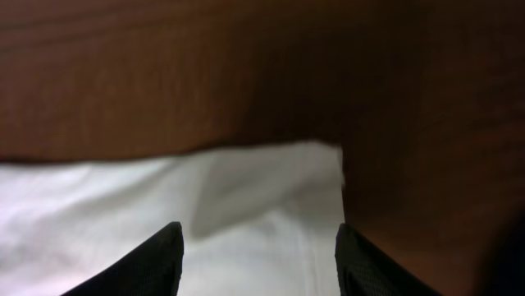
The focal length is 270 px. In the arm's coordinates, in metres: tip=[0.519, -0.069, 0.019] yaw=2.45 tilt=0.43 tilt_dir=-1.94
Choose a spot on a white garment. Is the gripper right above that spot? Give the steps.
White garment: pixel (252, 198)
Where the gripper would land: (267, 223)
Offset right in the picture ≈ -0.008 m
Offset up in the picture ≈ 0.011 m
Picture right, in the arm's axes = (cos(yaw), sin(yaw)) = (cos(2.45), sin(2.45)) = (-0.770, 0.638)
Picture up, in the arm's axes = (-sin(yaw), cos(yaw)) = (-0.638, -0.770)
Move = offset right · picture right + offset up · picture up = -0.008 · (-0.770, 0.638) + 0.011 · (-0.638, -0.770) = (-0.001, -0.014) m
Goal = tip + move = (0.519, -0.069) + (-0.001, -0.014) = (0.518, -0.083) m
Length of the move = √((-0.001)² + (-0.014)²) = 0.014 m
Lined up (within 0.02 m)? 0.014 < 0.02, so yes
